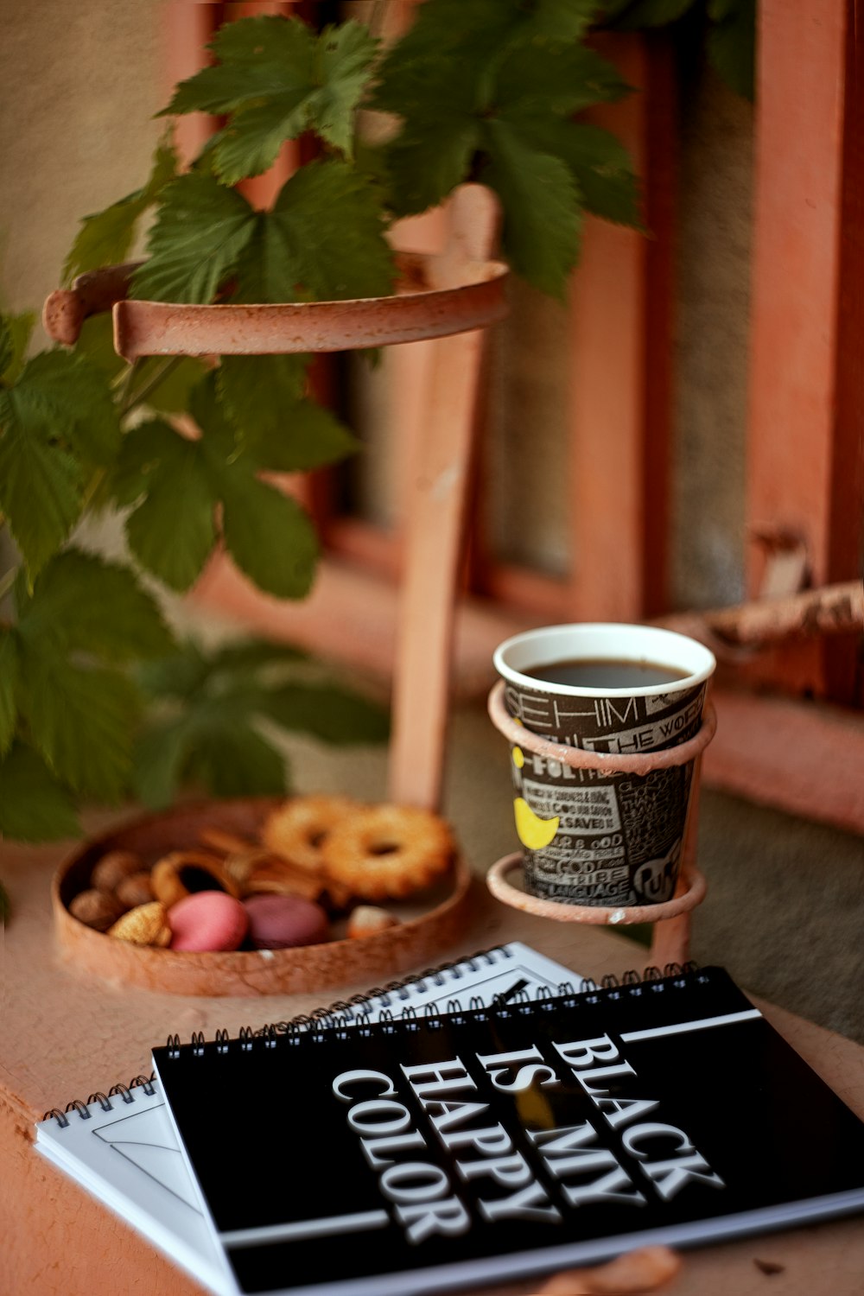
what is distance of point x=79, y=382 to the camera
Answer in a sentence.
Answer:
I'd say 74.5 cm.
Looking at this photo, what's the depth of the terracotta bowl at x=254, y=964? Tell me briefly.
Answer:
Maybe 75.4 cm.
Is it the terracotta cup holder ring at x=613, y=764 or the ring-shaped cookie at x=389, y=850 that's closer to the camera? Tell me briefly.
Answer:
Should be the terracotta cup holder ring.
How far from the camera would you say the purple candy at x=285, y=922 is? Answer in a sentence.
Answer:
It's roughly 78.6 cm from the lens.
What's the extra depth of point x=85, y=608 beyond the paper coffee cup at x=602, y=717? Answer in a sentence.
Answer:
My estimate is 14.4 cm.
Length of the straight line joining the terracotta bowl at x=254, y=964 and the paper coffee cup at x=602, y=717? Answer in a sentence.
Answer:
The distance is about 17.3 cm.
